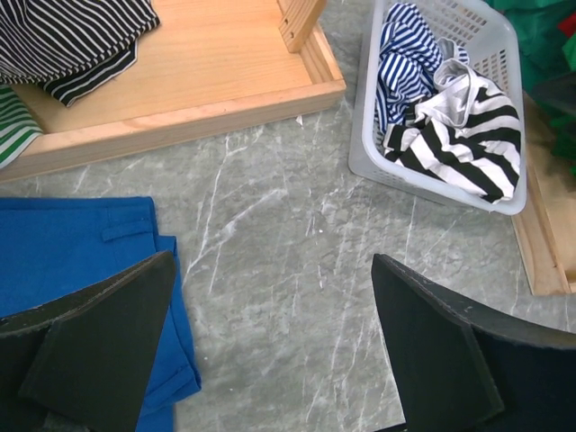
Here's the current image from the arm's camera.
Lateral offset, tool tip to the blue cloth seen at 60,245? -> 0.210 meters to the left or so.
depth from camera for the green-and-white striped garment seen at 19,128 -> Maybe 0.320 meters.
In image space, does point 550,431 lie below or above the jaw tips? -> In the camera image, point 550,431 is below the jaw tips.
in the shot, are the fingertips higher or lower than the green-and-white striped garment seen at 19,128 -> The fingertips are lower in the shot.
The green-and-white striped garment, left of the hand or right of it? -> Left, I think.
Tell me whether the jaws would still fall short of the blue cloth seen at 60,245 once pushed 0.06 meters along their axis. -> Yes.
